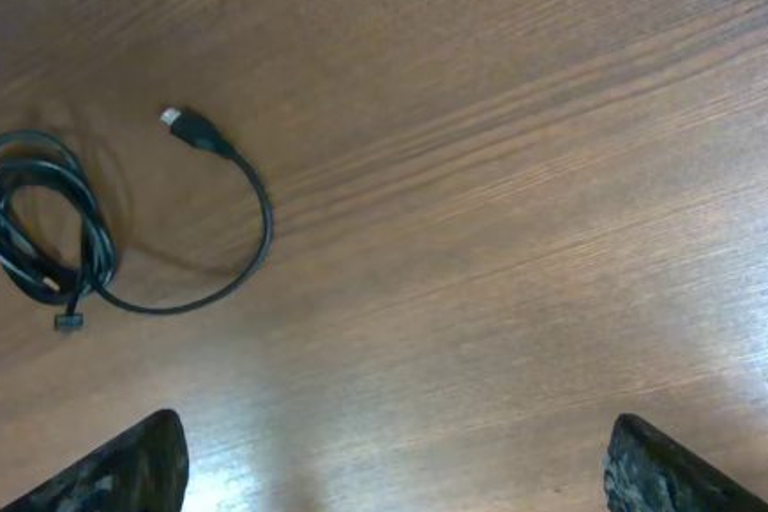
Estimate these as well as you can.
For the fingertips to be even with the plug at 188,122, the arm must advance 31.3 centimeters.
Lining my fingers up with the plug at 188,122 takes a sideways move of 14.1 centimeters to the left.
